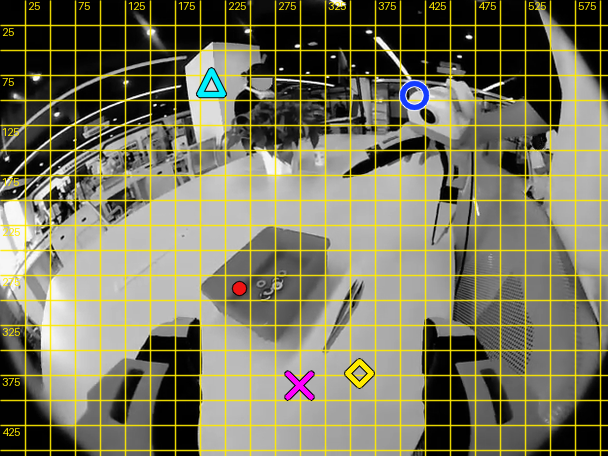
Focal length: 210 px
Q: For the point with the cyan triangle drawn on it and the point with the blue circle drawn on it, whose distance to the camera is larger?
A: the point with the cyan triangle drawn on it
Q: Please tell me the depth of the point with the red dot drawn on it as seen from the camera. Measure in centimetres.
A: 30.2 centimeters
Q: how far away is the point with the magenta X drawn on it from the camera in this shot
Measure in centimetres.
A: 17.2 centimeters
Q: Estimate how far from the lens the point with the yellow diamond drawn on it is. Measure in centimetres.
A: 17.4 centimeters
